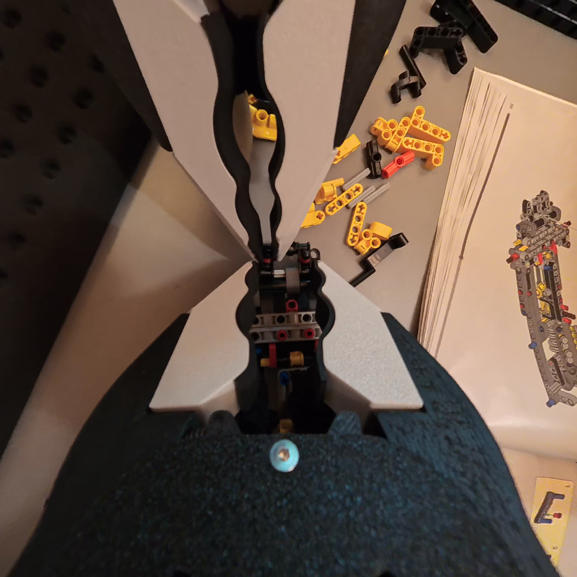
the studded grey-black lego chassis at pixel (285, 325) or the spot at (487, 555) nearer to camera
The spot at (487, 555)
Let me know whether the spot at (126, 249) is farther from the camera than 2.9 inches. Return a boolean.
True
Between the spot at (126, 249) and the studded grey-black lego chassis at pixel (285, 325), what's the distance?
4.5 inches
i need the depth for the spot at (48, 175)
5.2 inches
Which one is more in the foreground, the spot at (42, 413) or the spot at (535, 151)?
The spot at (42, 413)
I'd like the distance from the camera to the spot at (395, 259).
7.0 inches
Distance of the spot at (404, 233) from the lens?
7.0 inches
